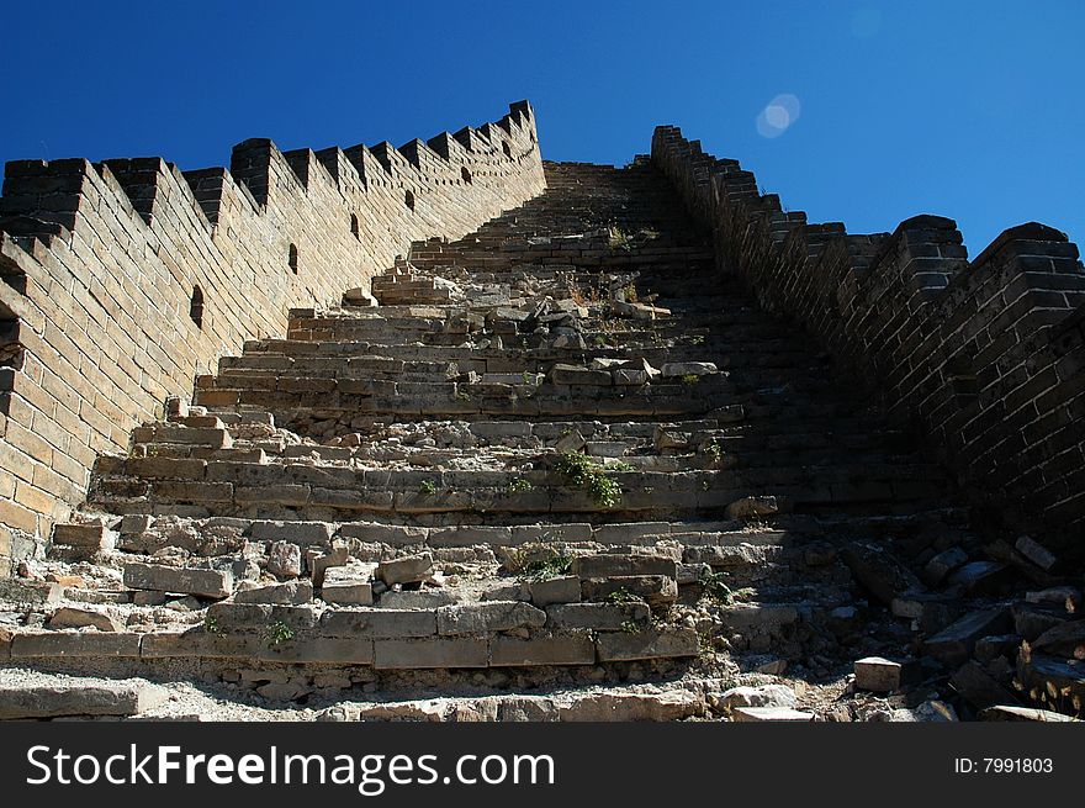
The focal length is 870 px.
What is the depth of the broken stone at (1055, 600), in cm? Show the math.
Endpoints: (1026, 593), (1084, 607)
Physical span ≈ 32.2 cm
Apparent span = √((1084 − 1026)² + (607 − 593)²) = 60 px
Depth = focal length × physical span ÷ apparent span = 870 × 32.2 ÷ 60 = 466.9 cm
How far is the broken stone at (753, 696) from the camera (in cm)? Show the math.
Endpoints: (718, 698), (796, 696)
Physical span ≈ 37.0 cm
Apparent span = √((796 − 718)² + (698 − 696)²) = 78 px
Depth = focal length × physical span ÷ apparent span = 870 × 37.0 ÷ 78 = 412.7 cm
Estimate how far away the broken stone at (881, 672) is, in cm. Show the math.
Endpoints: (853, 674), (903, 674)
Physical span ≈ 23.8 cm
Apparent span = 903 − 853 = 50 px
Depth = focal length × physical span ÷ apparent span = 870 × 23.8 ÷ 50 = 414.1 cm
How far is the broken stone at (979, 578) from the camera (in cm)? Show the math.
Endpoints: (949, 578), (1011, 578)
Physical span ≈ 36.7 cm
Apparent span = 1011 − 949 = 62 px
Depth = focal length × physical span ÷ apparent span = 870 × 36.7 ÷ 62 = 515.0 cm
